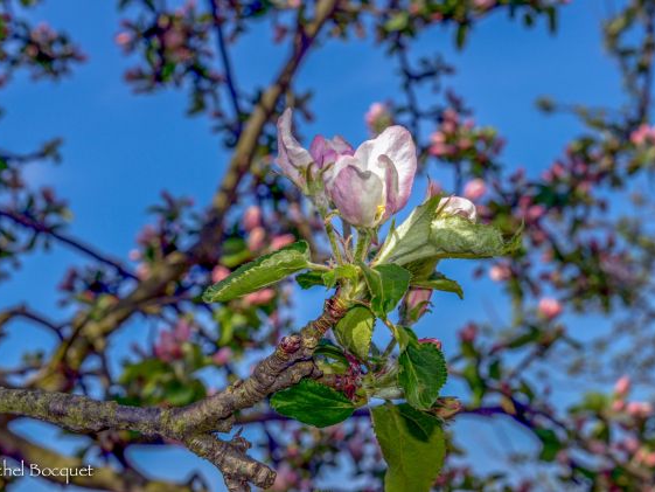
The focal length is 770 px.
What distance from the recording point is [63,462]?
94.6 inches

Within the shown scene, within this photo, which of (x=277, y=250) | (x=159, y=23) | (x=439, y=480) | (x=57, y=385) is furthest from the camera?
(x=159, y=23)

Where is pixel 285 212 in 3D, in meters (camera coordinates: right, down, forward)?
(-0.18, -0.14, 3.24)

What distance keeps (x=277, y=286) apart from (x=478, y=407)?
3.11 feet

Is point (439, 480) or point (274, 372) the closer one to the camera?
point (274, 372)

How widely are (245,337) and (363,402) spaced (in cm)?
184

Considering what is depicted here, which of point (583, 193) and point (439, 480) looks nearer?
point (439, 480)

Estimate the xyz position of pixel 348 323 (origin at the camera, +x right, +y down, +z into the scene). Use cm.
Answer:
(3, 10, 100)

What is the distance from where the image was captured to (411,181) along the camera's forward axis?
0.99 m

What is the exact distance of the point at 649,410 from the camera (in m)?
3.46

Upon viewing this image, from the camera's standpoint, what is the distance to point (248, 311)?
8.61ft

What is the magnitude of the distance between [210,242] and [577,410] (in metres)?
1.65

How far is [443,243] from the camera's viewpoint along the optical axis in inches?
36.3

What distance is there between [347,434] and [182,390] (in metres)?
0.93

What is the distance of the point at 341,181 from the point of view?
92 cm

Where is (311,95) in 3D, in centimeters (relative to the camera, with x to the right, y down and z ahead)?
(-7, -68, 349)

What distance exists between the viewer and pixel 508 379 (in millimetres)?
2705

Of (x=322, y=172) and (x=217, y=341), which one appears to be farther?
(x=217, y=341)

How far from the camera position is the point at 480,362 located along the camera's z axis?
2.75 meters

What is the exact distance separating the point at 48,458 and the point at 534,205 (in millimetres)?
2231

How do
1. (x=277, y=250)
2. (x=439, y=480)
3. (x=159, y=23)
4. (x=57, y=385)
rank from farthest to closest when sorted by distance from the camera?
(x=159, y=23) > (x=57, y=385) > (x=439, y=480) > (x=277, y=250)

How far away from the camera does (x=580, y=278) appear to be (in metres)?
3.74

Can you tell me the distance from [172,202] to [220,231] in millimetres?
453
